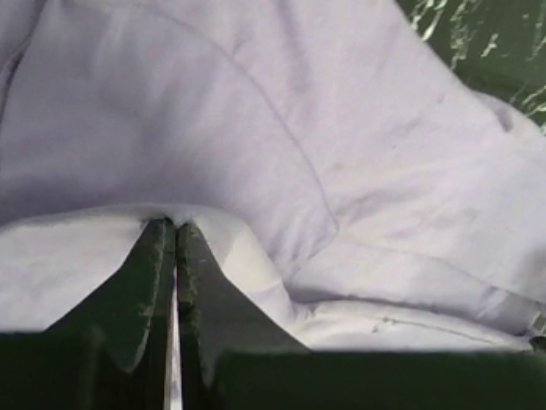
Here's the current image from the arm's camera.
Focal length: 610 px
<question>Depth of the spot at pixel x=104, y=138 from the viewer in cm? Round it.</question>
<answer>about 23 cm</answer>
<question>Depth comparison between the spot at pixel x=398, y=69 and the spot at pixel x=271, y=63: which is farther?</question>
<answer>the spot at pixel x=398, y=69</answer>
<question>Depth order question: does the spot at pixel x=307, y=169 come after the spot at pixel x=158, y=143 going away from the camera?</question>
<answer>yes</answer>
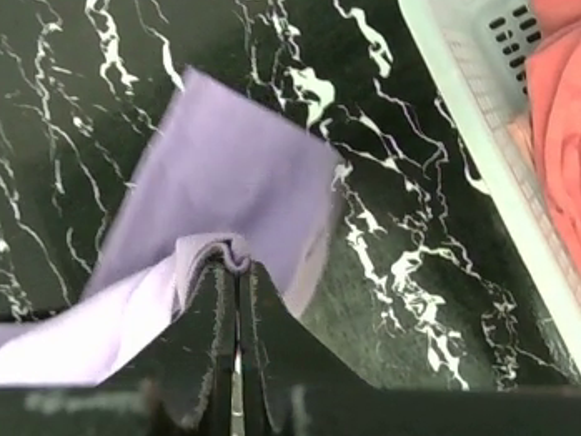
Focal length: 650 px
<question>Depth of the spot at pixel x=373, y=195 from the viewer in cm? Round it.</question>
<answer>about 46 cm</answer>
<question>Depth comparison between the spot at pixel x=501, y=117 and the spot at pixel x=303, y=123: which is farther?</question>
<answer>the spot at pixel x=303, y=123</answer>
